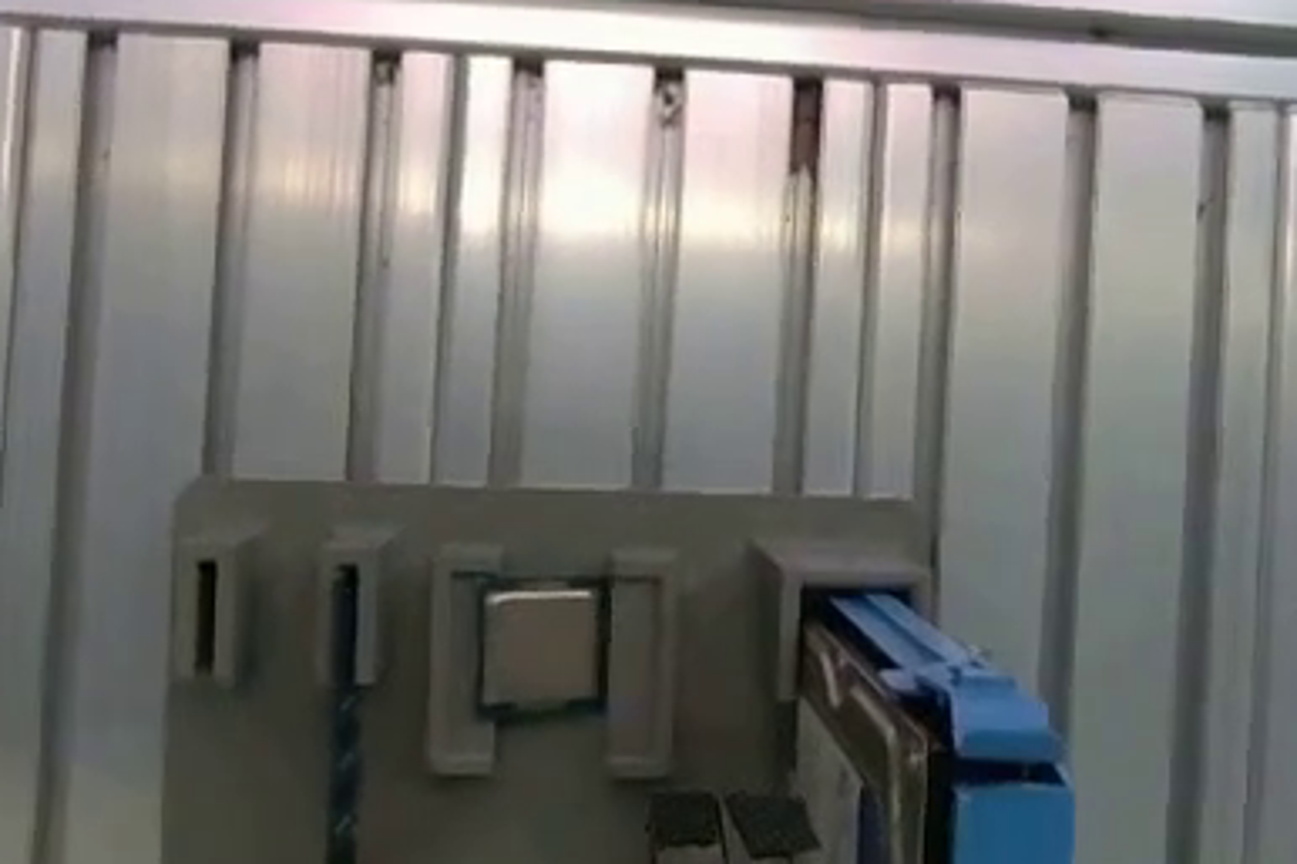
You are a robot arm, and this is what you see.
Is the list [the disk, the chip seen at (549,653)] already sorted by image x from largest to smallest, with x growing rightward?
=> yes
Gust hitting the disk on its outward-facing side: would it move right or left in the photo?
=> left
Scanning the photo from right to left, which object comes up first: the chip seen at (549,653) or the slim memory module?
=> the chip
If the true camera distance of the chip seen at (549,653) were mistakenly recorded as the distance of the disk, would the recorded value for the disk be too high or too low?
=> too high
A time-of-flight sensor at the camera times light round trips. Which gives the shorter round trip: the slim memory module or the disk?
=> the disk
